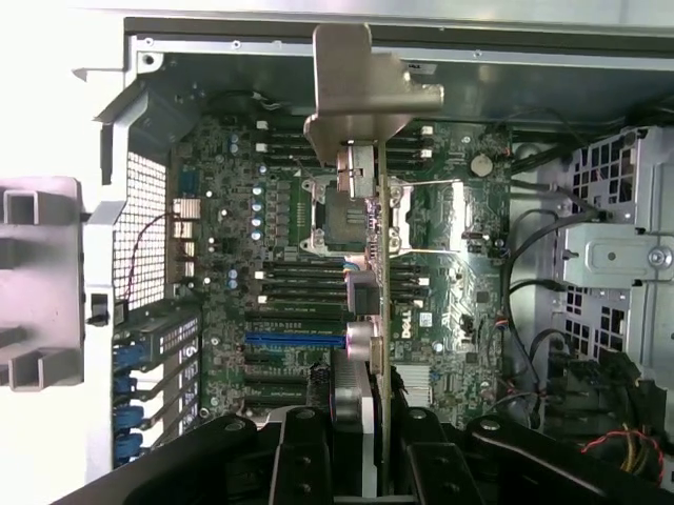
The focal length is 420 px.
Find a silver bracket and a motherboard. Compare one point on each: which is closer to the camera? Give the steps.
Silver bracket: pixel (607, 257), depth: about 30.6 cm
Motherboard: pixel (272, 241), depth: about 38.6 cm
Depths: 30.6 < 38.6
Closer: silver bracket
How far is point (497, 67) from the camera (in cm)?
24.5
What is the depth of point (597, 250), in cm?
30.6
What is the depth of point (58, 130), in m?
0.400
